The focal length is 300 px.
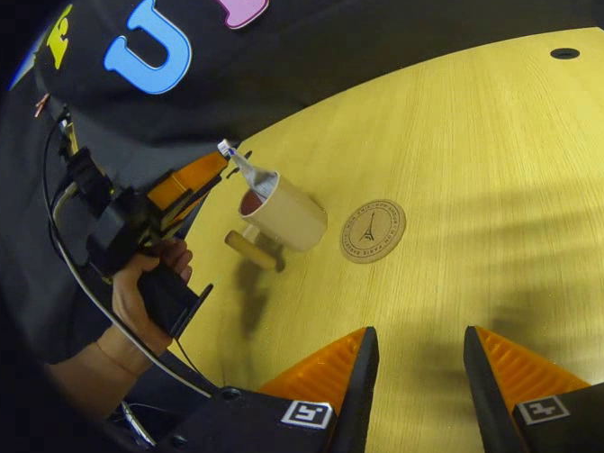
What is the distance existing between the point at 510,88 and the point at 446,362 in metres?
0.415

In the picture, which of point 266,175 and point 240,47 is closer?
point 266,175

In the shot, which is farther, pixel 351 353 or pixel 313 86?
pixel 313 86

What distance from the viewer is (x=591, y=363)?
10.3 cm

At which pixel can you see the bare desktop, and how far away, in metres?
[549, 235], 0.177 metres

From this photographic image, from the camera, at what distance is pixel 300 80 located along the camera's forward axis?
644 millimetres

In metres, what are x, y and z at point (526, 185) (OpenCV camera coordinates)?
(0.214, -0.044, 0.216)

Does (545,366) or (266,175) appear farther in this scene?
(266,175)

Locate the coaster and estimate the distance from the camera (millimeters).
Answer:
(373, 231), 333 millimeters

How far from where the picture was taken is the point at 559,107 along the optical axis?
0.217 metres

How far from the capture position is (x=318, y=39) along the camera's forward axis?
50.6cm

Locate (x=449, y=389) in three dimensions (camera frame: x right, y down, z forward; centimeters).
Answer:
(10.3, 15.5, 17.9)

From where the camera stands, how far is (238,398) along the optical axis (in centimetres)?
8.5

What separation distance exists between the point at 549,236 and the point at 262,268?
397 mm

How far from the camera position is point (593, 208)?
0.496ft

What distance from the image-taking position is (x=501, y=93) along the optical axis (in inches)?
11.79

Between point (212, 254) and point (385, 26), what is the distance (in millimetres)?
650

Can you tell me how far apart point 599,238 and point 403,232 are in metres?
0.202

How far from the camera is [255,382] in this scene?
347mm
